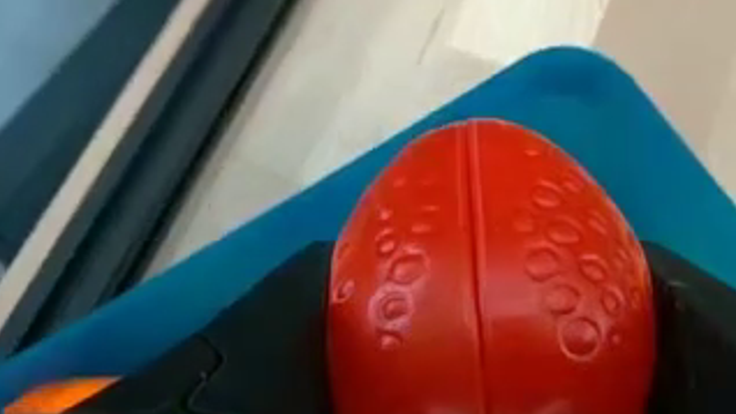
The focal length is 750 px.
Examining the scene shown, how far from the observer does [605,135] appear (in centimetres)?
19.2

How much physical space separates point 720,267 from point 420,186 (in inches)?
4.79

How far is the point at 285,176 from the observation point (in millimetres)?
239

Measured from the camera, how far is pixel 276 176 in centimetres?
23.9

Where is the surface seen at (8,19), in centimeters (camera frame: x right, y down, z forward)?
(-56.3, -29.6, 119.1)

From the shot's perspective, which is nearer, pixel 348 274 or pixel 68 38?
pixel 348 274

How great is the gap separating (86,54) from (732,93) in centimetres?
51.9

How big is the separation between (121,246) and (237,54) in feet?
0.222

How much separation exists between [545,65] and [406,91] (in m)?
0.073

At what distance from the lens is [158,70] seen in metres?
0.233

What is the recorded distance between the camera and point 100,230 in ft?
0.712

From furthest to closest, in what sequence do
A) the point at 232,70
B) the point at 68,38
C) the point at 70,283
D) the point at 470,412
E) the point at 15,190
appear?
the point at 68,38
the point at 15,190
the point at 232,70
the point at 70,283
the point at 470,412

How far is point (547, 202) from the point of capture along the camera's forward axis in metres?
0.084

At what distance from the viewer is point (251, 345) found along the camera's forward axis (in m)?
0.074

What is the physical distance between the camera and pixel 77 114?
59.7cm

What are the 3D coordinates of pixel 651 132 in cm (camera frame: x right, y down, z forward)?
(7.0, -1.8, 17.9)

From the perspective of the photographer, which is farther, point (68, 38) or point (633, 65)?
point (68, 38)

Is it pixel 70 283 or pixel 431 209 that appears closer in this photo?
pixel 431 209

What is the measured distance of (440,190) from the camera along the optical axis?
0.086 metres

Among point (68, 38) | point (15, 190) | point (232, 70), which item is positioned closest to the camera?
point (232, 70)

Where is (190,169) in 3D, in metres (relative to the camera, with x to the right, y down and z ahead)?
(-0.054, -0.012, 0.235)

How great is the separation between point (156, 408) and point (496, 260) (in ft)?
0.117

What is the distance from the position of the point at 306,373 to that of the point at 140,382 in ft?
0.058
